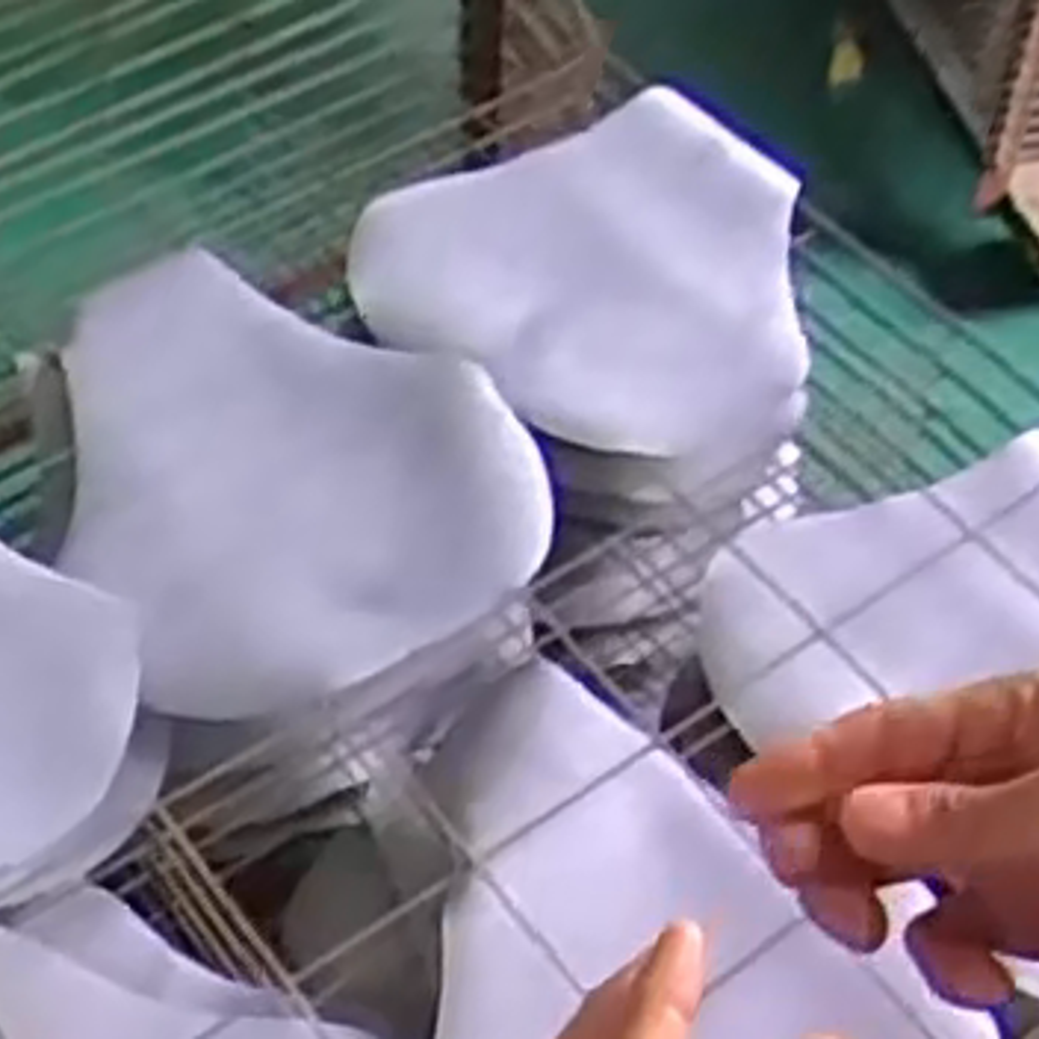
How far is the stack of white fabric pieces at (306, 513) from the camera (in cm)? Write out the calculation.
Edge pixels: (74, 492), (551, 492)
True size ≈ 23.2 cm
Size in pixels = 551 − 74 = 477 px
Focal length ≈ 1890 px
Distance from the camera = focal length × true size / size in pixels = 1890 × 23.2 / 477 = 91.9 cm
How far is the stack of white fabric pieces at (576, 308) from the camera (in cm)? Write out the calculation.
Edge pixels: (347, 282), (793, 285)
True size ≈ 23.9 cm
Size in pixels = √((793 − 347)² + (285 − 282)²) = 446 px
Distance from the camera = focal length × true size / size in pixels = 1890 × 23.9 / 446 = 101.3 cm
